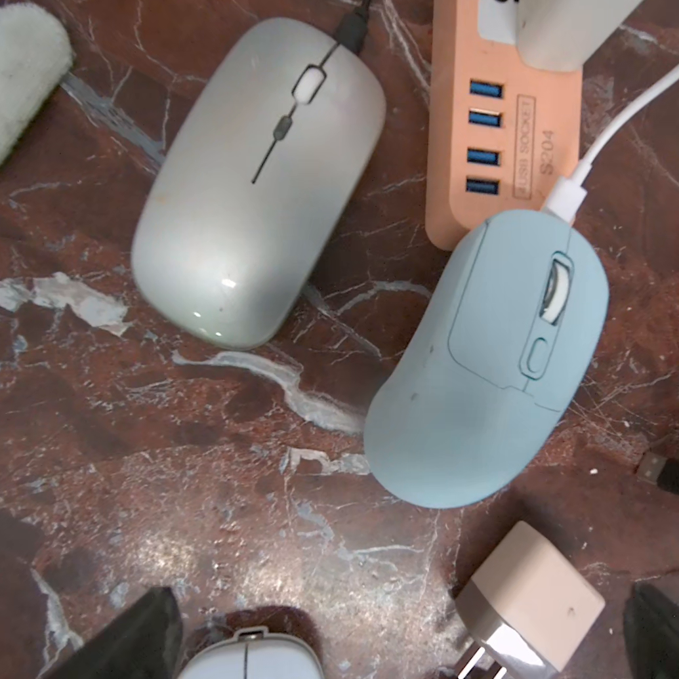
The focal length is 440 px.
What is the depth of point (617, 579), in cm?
20.5
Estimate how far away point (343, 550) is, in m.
0.18
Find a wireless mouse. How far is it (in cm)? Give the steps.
Pixel: (466, 408)
Endpoints: (415, 503), (567, 225)
Span in pixels = √((567 − 415)² + (503 − 225)²) = 317 px
Actual span ≈ 10.2 cm
Depth = focal length × actual span / span in pixels = 440 × 10.2 / 317 = 14.2 cm
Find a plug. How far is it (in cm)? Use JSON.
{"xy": [528, 605], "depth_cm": 16.7}
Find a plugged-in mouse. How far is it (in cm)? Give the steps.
Pixel: (261, 170)
Endpoints: (180, 325), (329, 37)
Span in pixels = √((329 − 180)² + (325 − 37)²) = 324 px
Actual span ≈ 10.8 cm
Depth = focal length × actual span / span in pixels = 440 × 10.8 / 324 = 14.7 cm
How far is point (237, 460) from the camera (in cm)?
17.0
